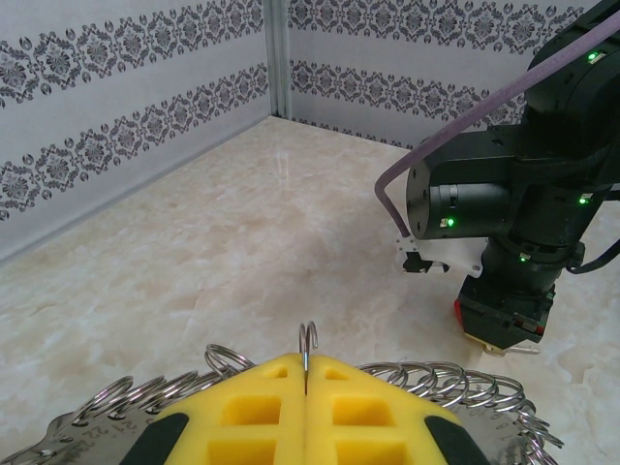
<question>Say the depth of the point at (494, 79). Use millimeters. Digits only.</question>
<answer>654</answer>
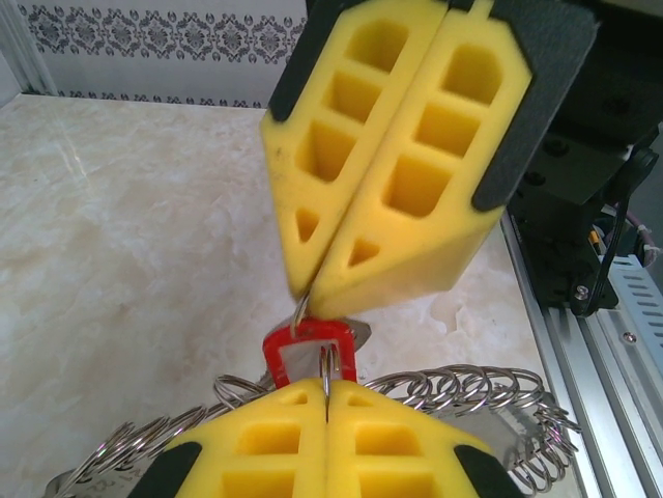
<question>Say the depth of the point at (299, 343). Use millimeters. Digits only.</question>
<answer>90</answer>
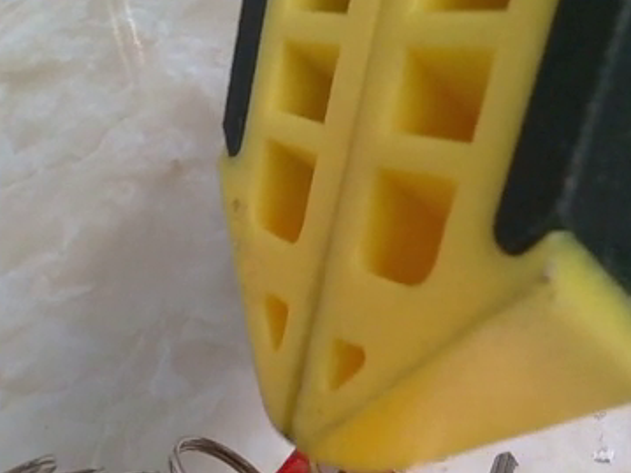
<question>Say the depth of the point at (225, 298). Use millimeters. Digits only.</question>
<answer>287</answer>
